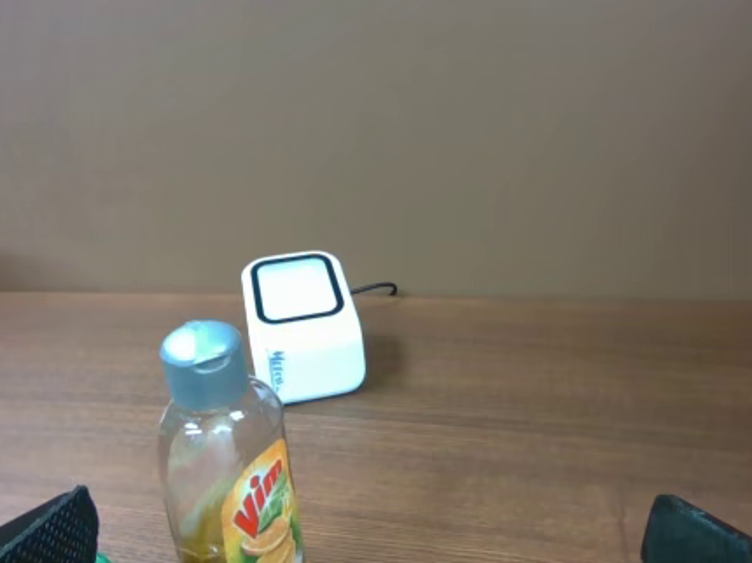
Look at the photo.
For alignment with the bottle at x=222, y=437, is a left correction of the hand required? (yes/no)
Yes
Forward gap along the gripper's axis between gripper tips and the bottle at x=222, y=437, in inches? A rough figure will do. Just the number.
5
